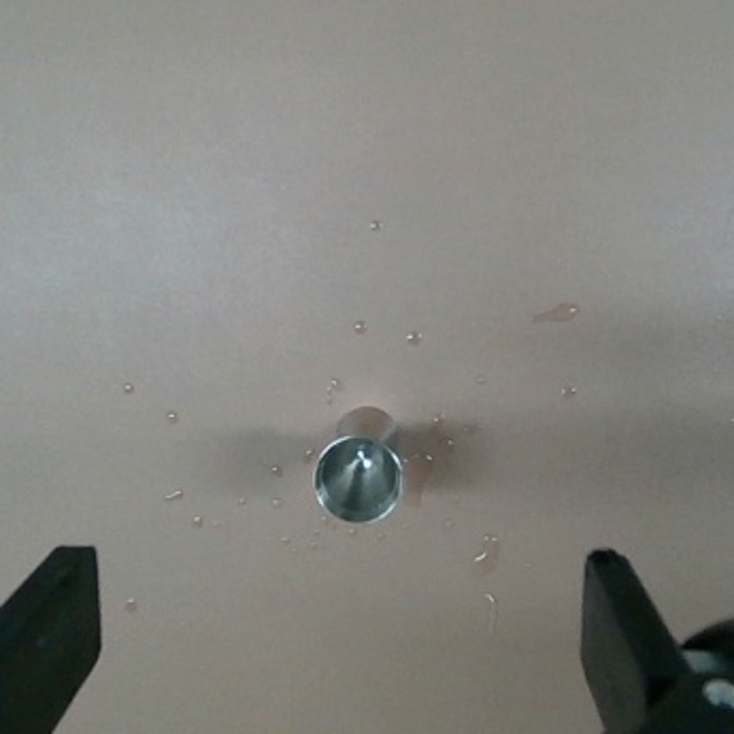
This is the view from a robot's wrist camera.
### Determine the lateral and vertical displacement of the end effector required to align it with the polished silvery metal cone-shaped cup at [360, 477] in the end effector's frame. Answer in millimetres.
Left 8 mm; down 68 mm.

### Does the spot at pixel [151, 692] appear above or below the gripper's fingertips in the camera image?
Below.

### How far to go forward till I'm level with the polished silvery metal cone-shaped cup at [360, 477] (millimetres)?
Approximately 280 mm.

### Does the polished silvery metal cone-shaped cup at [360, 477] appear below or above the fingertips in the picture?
Above.

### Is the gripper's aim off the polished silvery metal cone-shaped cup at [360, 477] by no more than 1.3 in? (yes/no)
No.

